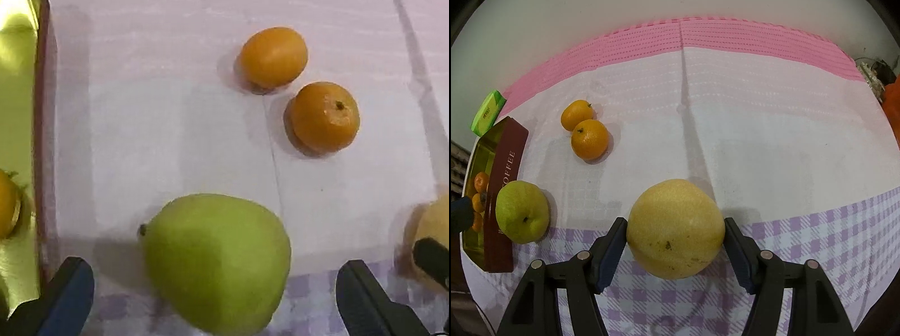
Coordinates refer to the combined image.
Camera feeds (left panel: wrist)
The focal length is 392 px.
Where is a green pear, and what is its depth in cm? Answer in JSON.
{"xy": [218, 262], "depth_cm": 15.4}
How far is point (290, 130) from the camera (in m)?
0.246
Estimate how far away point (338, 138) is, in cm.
22.3
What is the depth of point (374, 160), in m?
0.255
